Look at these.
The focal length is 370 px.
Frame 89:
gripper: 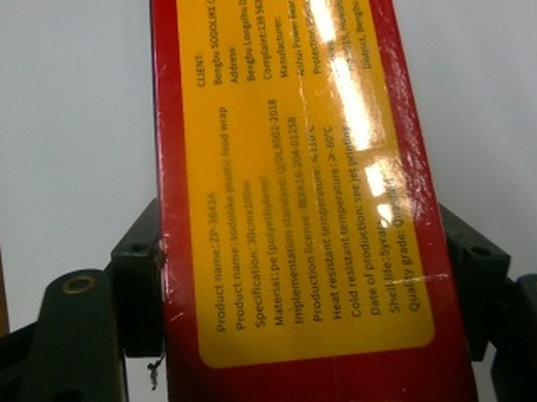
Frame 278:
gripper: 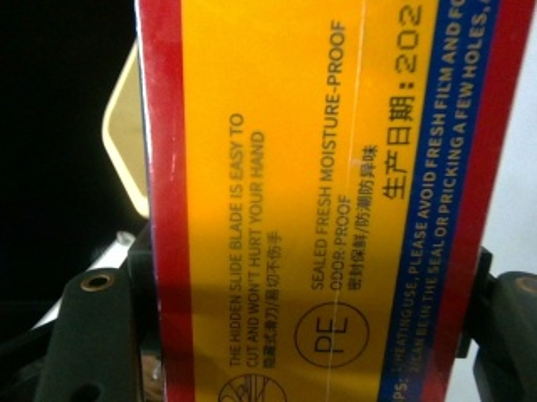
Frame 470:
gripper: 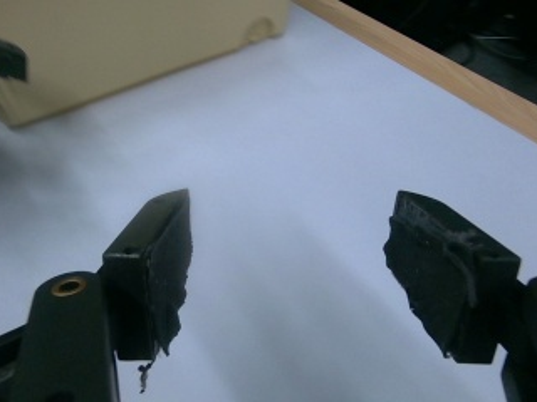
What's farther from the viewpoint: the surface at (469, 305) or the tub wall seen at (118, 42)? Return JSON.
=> {"estimate": "tub wall seen at (118, 42)"}
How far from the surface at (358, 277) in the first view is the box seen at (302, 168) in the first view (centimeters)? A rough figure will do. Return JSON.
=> {"estimate_cm": 2}
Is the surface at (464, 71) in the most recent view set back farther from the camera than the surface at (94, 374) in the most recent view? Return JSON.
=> {"estimate": true}
